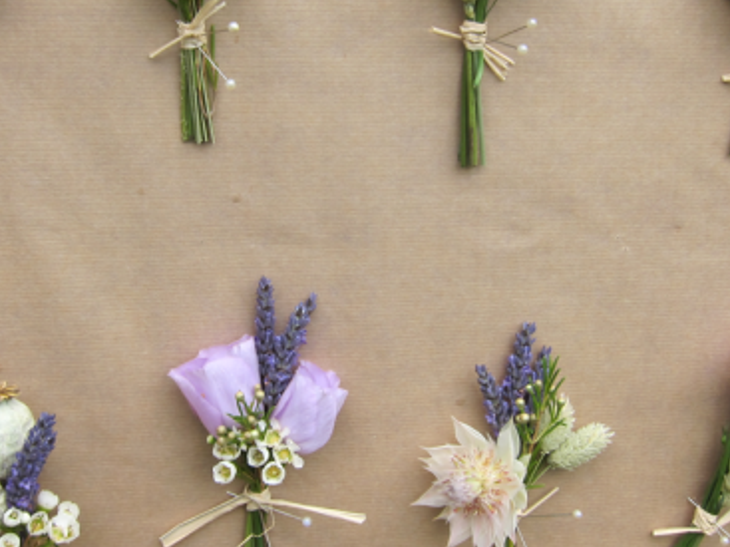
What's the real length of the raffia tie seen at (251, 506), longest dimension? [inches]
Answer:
It's 2.9 inches long.
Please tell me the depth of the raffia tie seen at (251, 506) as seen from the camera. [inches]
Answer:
About 14.1 inches.
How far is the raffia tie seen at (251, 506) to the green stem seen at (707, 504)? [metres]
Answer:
Roughly 0.175 metres in a straight line.
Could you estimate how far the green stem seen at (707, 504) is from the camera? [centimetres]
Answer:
That's 38.4 centimetres.
